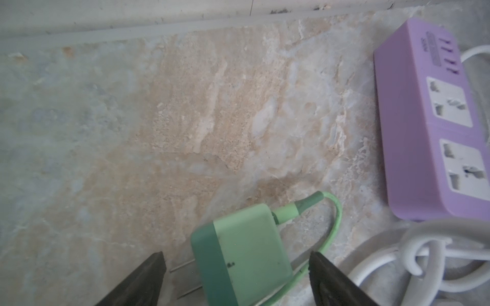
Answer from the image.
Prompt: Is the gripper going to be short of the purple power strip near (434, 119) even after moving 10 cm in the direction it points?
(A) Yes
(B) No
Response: B

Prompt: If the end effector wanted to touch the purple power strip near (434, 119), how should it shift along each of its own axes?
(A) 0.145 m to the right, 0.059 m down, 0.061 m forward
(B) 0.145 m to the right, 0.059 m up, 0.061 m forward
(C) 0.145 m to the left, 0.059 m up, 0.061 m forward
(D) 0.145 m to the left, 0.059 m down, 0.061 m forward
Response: B

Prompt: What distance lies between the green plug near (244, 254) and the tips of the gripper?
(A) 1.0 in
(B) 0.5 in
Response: B

